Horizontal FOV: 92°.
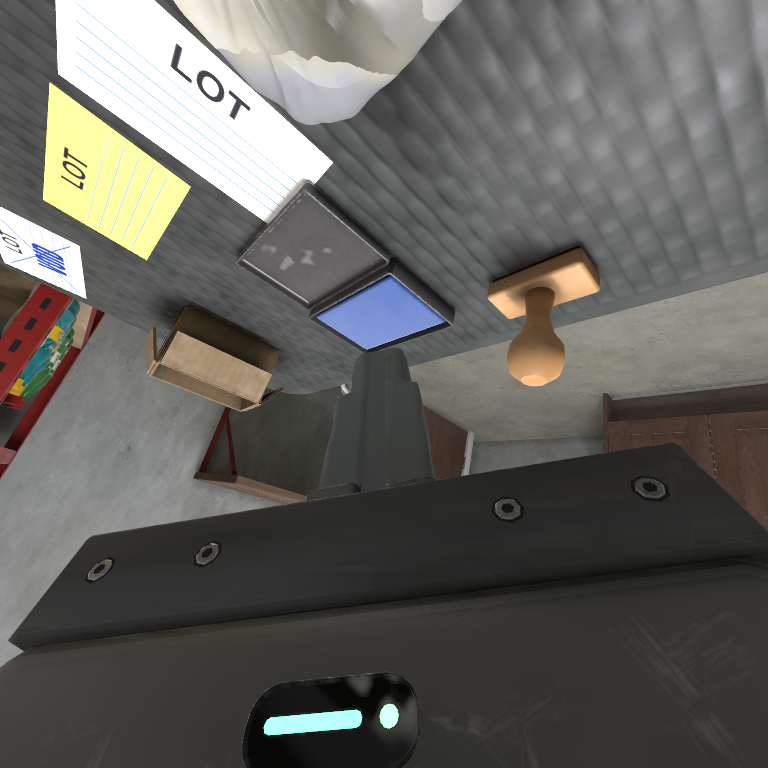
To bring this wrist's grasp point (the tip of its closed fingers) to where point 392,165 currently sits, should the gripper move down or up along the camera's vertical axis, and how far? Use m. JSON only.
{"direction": "up", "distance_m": 0.111}

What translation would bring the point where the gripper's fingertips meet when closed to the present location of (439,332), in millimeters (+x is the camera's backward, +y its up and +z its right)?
(-179, 41, 50)

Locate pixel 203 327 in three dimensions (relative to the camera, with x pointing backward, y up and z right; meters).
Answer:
(-0.393, 0.060, -0.192)

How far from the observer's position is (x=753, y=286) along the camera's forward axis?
107.3 cm

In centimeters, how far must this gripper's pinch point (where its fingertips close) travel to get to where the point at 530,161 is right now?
12.7

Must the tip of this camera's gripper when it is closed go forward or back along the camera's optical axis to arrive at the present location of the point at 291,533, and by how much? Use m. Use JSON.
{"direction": "back", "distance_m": 0.090}

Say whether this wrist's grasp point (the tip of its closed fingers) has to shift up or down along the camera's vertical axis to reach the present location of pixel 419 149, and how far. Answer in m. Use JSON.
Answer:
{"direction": "up", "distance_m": 0.113}

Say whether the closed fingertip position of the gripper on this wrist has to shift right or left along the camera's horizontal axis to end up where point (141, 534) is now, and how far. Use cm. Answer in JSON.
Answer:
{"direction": "left", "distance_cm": 4.6}

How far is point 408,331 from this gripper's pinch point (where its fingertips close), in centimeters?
16.9

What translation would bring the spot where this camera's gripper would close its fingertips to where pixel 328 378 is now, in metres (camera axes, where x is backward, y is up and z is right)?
(-0.339, 0.002, -0.074)

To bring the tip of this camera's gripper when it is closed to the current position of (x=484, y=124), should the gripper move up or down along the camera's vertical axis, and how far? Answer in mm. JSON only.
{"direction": "up", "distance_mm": 113}

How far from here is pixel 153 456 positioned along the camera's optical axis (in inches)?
59.50

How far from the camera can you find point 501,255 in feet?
0.77

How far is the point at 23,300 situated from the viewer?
3.407 ft

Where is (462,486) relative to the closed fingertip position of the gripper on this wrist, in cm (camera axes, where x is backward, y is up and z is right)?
(9.0, -2.3, 1.3)

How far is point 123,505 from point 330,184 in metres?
1.66

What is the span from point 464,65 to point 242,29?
3.35 inches

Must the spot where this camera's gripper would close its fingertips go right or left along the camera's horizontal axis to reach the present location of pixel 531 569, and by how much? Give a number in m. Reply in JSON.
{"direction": "right", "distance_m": 0.020}

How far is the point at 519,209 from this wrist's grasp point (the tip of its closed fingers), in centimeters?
12.8

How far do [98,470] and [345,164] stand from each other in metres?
1.65
